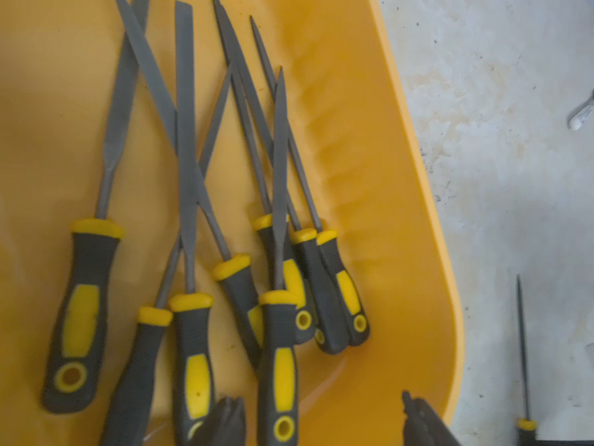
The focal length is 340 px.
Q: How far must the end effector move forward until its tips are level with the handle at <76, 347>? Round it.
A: about 2 cm
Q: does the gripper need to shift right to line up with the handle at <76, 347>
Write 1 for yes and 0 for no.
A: 0
